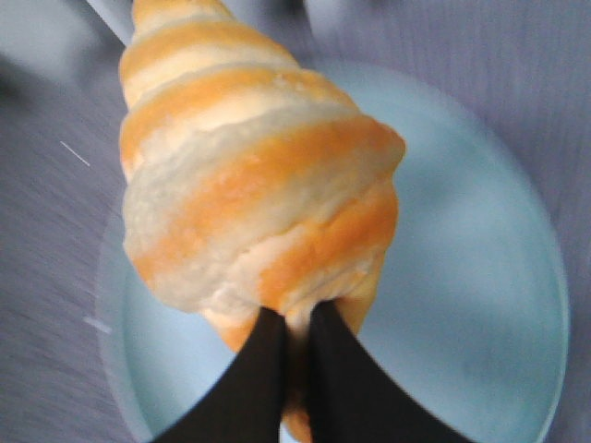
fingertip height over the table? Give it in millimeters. Approx. 109 millimeters
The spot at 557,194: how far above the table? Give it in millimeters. Approx. 0 millimeters
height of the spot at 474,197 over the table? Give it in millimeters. Approx. 16 millimeters
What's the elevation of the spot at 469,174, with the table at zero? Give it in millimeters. Approx. 18 millimeters
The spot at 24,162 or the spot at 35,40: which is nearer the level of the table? The spot at 24,162
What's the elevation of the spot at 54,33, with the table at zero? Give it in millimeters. Approx. 28 millimeters
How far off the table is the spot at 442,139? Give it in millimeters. Approx. 19 millimeters
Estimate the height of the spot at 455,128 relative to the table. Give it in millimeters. Approx. 19 millimeters
